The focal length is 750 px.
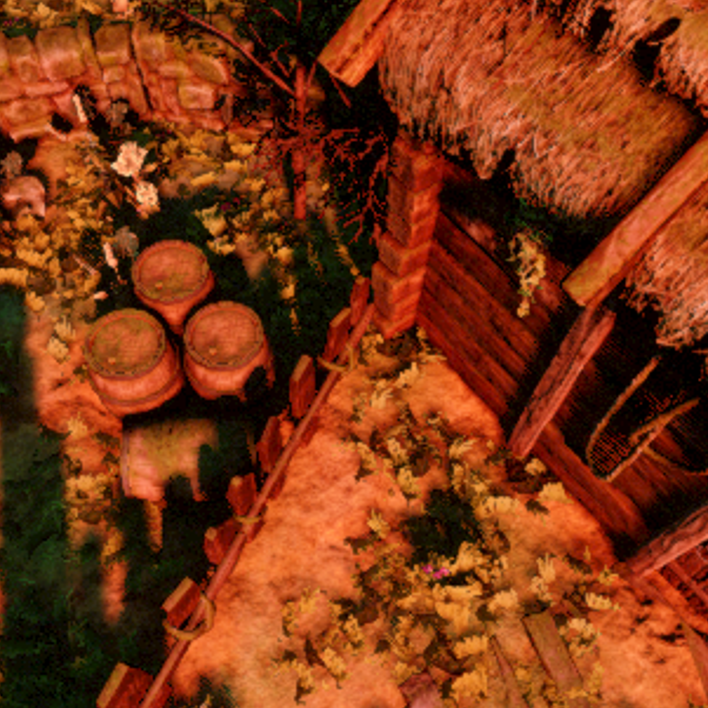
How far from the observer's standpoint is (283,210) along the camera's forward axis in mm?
8117

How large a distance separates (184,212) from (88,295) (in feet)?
4.43

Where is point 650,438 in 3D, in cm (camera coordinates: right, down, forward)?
(201, 57, 497)

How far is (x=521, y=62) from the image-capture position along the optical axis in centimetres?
409

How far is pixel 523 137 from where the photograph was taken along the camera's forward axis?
4079 millimetres

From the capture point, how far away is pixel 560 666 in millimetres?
6066

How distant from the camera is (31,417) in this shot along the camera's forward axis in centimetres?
693

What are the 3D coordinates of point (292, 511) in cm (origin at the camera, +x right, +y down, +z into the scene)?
(-51, 136, 662)

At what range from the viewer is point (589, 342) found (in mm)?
5105

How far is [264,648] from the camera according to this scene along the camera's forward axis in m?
6.09

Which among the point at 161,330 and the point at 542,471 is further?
the point at 542,471

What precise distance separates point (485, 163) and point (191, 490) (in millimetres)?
3489

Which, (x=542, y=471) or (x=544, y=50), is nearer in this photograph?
(x=544, y=50)

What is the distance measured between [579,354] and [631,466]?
1.12m

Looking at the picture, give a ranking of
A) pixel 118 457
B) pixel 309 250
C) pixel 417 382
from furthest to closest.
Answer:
1. pixel 309 250
2. pixel 417 382
3. pixel 118 457

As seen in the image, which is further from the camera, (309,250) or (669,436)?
(309,250)

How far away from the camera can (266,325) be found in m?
7.43

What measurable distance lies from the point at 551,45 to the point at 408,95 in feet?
3.30

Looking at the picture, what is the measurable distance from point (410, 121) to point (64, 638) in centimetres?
471

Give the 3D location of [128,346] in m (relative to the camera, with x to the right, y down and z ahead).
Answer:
(-1.80, -0.07, 6.19)

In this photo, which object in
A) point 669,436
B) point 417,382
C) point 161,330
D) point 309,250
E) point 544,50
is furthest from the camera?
point 309,250

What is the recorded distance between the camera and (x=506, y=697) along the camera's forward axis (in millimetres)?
5982

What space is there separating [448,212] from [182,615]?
3.50 m
